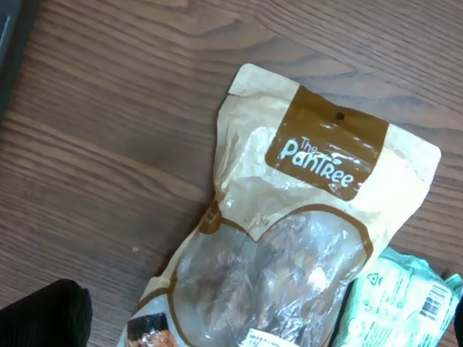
> If the camera were rotated 180 degrees about its viewing axis, would the green packet at pixel x=402, y=303 appear to the left of the gripper?
yes
> Suppose the image is cut in two down the middle and only the right piece is saved. Is the brown Pantree snack pouch in the saved piece?
yes
> Suppose two grippers wait at opposite side edges of the image. Which one, left or right, has the longer reach to the green packet at pixel x=402, y=303?
left
